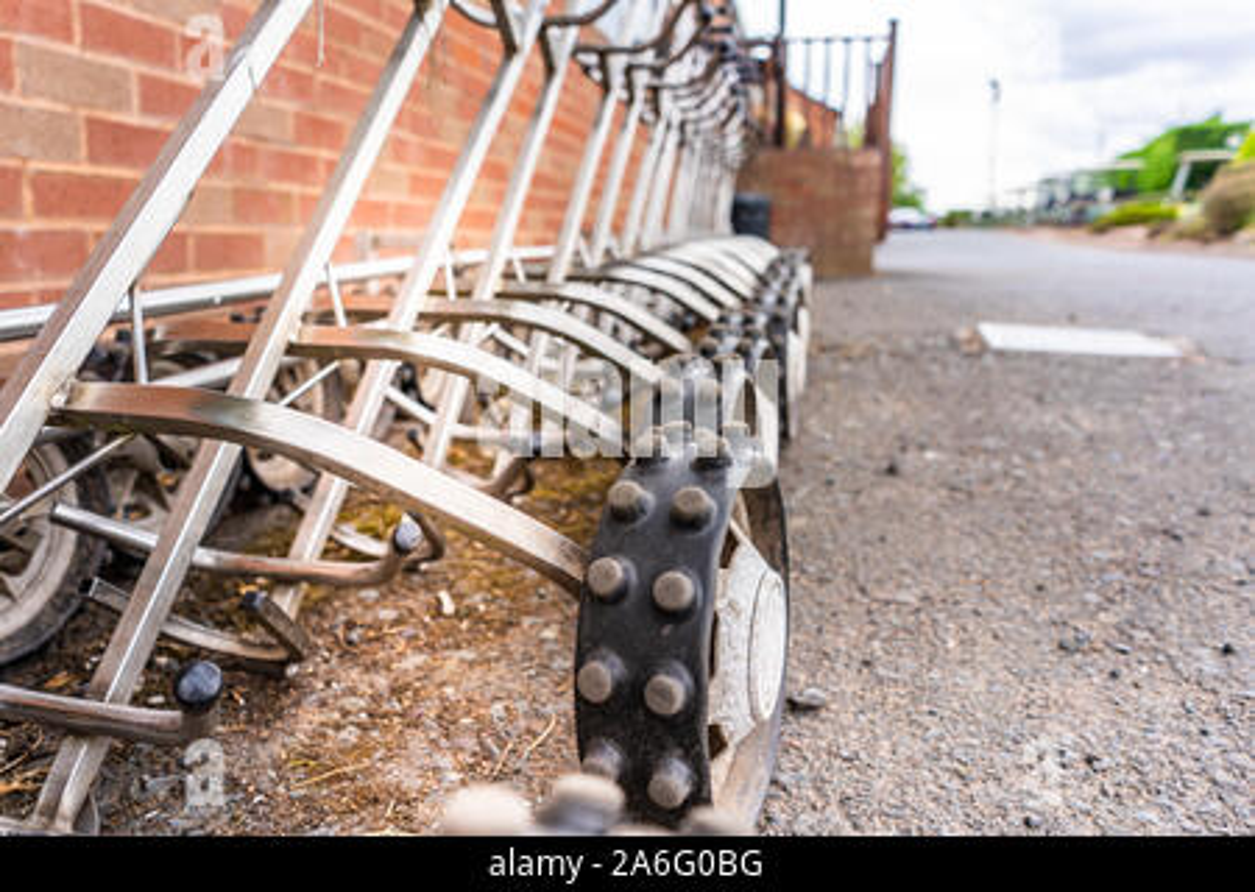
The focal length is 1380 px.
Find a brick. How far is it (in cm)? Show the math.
Pixel: (73, 79)
Edges: (18, 62), (129, 96)
Apparent size = √((129 - 18)² + (96 - 62)²) = 116 px
True size ≈ 19.0 cm
Depth = focal length × true size / apparent size = 1380 × 19.0 / 116 = 226.0 cm
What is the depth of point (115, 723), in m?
1.87
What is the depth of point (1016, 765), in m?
2.05
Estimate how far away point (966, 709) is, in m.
2.13
